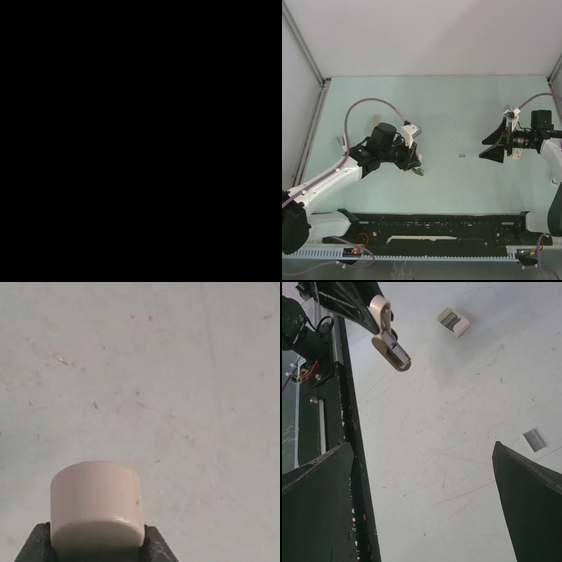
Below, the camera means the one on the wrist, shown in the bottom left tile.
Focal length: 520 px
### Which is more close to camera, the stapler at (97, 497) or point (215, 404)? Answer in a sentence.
Pretty sure it's the stapler at (97, 497).

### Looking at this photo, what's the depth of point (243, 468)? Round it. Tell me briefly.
0.31 m.

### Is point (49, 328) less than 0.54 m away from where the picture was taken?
yes

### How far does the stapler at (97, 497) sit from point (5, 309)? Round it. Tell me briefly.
Somewhere around 0.17 m.

